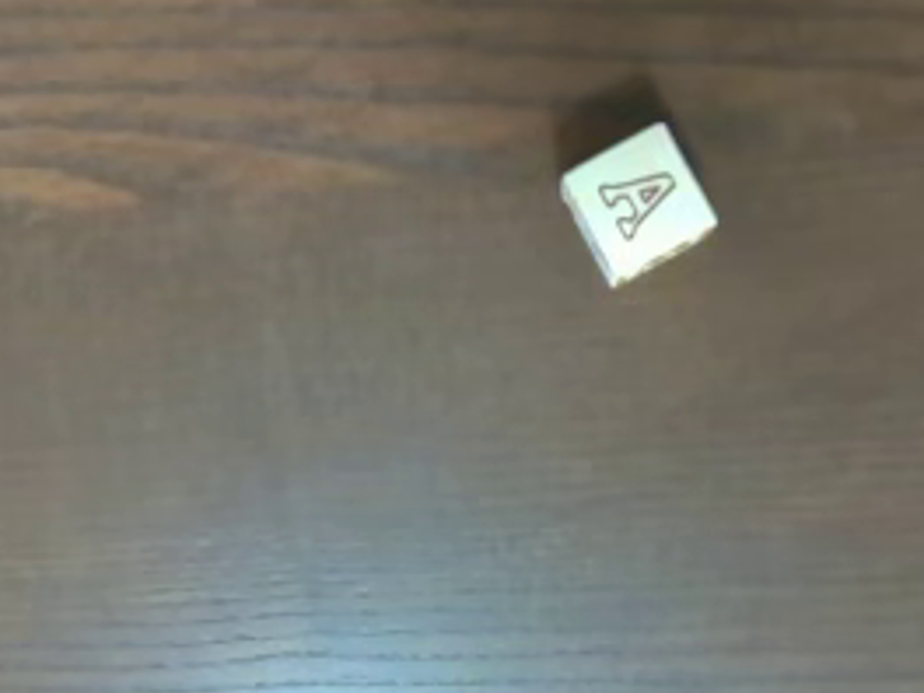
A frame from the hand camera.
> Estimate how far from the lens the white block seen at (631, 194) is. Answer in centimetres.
29.1 centimetres.
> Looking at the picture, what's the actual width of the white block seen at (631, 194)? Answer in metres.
0.030 metres.
